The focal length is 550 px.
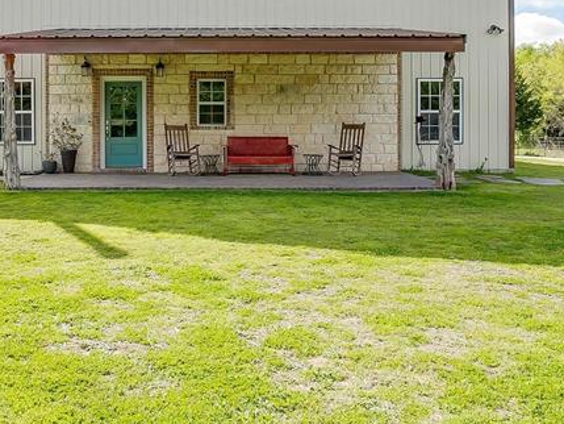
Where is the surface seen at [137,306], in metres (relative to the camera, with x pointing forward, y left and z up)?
(3.77, 1.00, -0.62)

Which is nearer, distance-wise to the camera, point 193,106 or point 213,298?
point 213,298

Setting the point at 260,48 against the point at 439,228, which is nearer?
the point at 439,228

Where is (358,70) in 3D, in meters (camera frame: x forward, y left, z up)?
(12.57, -1.65, 3.26)

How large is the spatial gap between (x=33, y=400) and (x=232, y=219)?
4.69 m

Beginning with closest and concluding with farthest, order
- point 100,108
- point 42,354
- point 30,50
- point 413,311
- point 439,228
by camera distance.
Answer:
1. point 42,354
2. point 413,311
3. point 439,228
4. point 30,50
5. point 100,108

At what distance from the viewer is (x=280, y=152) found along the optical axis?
11.5m

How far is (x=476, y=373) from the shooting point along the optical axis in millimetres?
3035

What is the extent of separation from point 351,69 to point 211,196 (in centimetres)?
541

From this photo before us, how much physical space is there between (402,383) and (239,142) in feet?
29.4

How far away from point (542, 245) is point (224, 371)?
436 cm

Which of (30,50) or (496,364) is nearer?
(496,364)

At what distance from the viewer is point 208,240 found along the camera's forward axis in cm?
589

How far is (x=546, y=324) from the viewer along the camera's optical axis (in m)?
3.79

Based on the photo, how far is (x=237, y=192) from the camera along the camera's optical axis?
30.8 ft

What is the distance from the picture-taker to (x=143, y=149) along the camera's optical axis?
40.4 feet

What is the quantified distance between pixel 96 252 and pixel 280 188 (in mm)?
5007

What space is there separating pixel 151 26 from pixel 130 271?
8812mm

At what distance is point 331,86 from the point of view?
1252cm

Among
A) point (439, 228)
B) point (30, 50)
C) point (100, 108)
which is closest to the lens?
point (439, 228)

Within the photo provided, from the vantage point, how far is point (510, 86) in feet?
43.4

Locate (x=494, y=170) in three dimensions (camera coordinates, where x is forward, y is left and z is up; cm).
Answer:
(1337, -474, 105)

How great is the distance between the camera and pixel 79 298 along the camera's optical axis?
12.6 ft
